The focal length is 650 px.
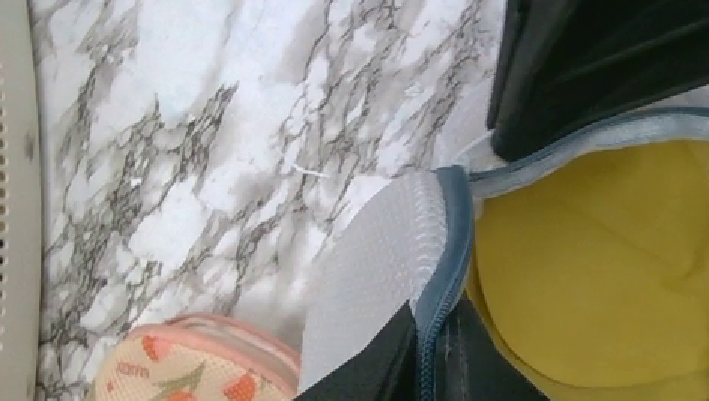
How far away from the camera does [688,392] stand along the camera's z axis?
0.786 feet

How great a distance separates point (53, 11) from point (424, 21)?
0.265 metres

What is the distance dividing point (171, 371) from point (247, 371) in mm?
46

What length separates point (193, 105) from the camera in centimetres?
44.2

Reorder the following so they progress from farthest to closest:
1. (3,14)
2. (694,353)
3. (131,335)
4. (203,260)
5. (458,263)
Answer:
1. (3,14)
2. (203,260)
3. (131,335)
4. (694,353)
5. (458,263)

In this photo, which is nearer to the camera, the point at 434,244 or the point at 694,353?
the point at 434,244

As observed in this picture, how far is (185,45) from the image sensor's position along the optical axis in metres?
0.449

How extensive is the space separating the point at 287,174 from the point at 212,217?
0.056 metres

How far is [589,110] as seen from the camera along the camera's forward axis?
0.611 feet

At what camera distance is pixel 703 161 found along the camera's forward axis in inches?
8.90

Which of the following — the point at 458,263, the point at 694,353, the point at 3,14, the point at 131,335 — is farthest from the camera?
the point at 3,14

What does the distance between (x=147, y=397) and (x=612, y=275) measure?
0.271 metres

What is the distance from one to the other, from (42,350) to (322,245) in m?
0.206

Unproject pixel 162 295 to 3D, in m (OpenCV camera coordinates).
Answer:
(-0.118, 0.060, 0.433)

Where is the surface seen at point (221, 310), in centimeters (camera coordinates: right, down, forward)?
(-7.9, 6.8, 41.7)

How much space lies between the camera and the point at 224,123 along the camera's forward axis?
43.2 centimetres

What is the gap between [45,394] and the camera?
0.455 metres

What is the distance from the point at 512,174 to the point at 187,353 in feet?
0.750

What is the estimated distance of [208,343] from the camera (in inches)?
14.29

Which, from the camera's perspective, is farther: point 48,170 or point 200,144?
point 48,170

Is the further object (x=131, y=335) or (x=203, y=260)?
(x=203, y=260)

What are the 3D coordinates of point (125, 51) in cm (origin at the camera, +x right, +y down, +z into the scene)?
(-14.8, -9.8, 46.5)

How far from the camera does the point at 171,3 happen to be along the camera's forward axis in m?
0.457
